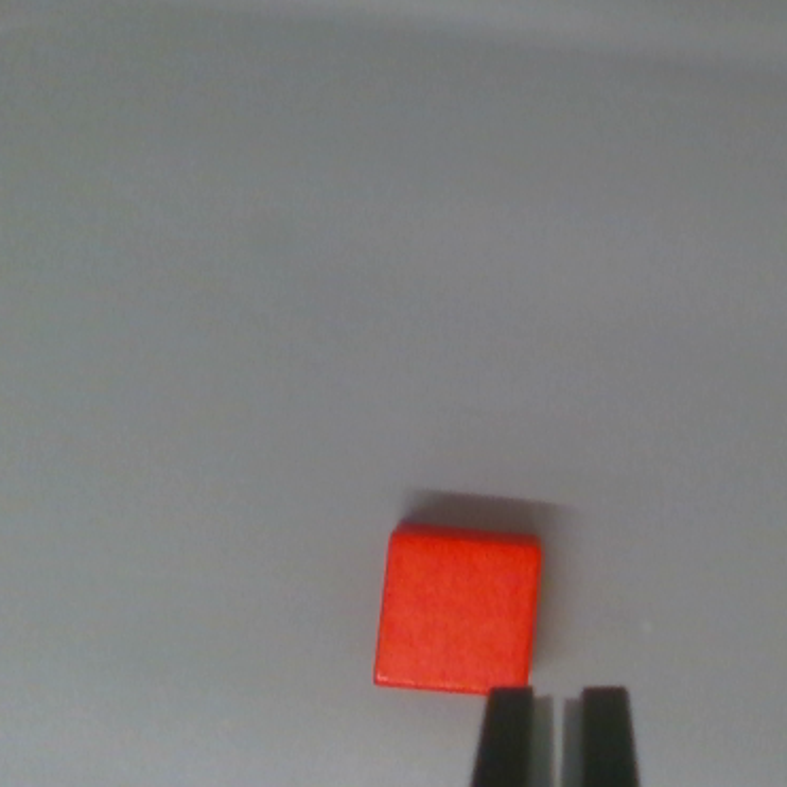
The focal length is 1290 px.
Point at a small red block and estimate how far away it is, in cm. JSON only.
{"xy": [461, 590], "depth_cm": 37.5}
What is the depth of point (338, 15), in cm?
40.0
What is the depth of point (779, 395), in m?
0.40
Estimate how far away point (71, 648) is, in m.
0.39
